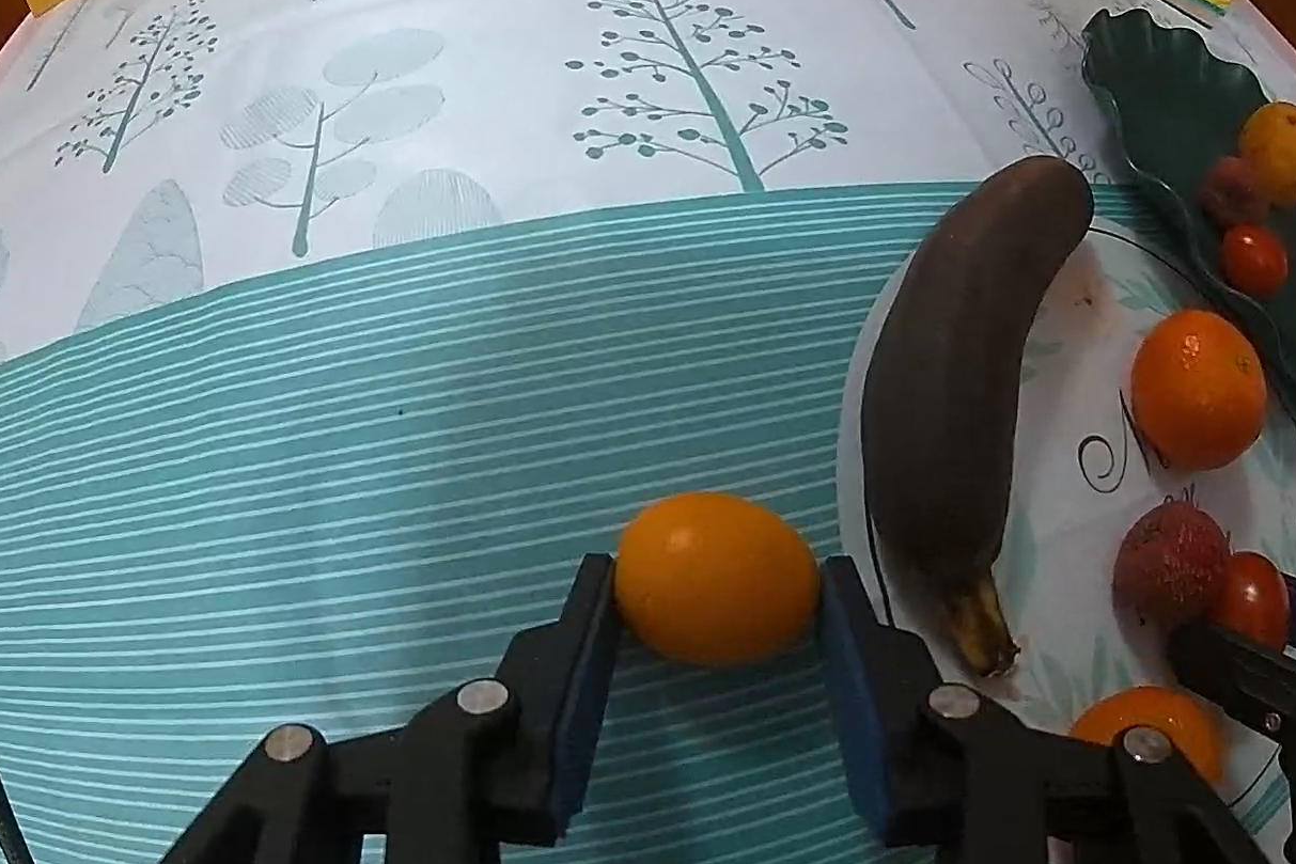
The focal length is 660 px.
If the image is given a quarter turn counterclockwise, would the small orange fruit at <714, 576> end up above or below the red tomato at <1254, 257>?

below

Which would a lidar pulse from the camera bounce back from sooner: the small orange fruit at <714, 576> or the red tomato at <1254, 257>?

the small orange fruit

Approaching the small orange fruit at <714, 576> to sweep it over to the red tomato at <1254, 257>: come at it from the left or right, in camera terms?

left

